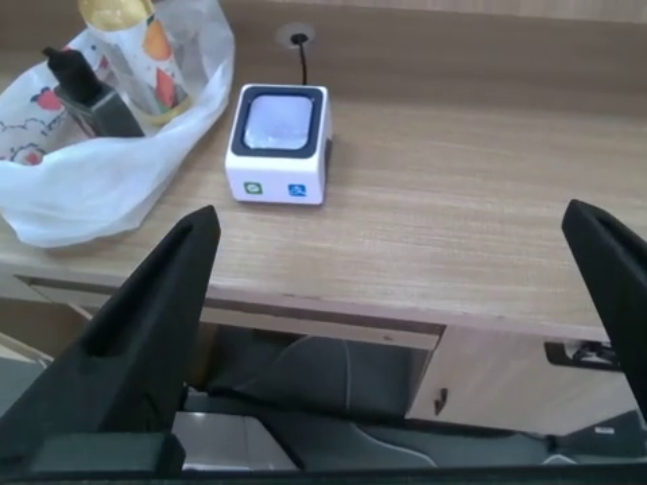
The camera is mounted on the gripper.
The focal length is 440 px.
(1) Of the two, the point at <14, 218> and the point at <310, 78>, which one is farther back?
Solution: point at <310, 78>
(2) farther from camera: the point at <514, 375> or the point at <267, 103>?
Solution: point at <514, 375>
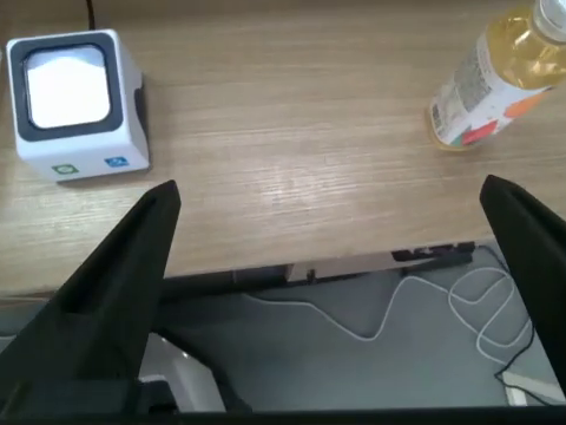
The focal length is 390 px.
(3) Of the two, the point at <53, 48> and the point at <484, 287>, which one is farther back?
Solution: point at <484, 287>
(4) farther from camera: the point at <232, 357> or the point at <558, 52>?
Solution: point at <232, 357>
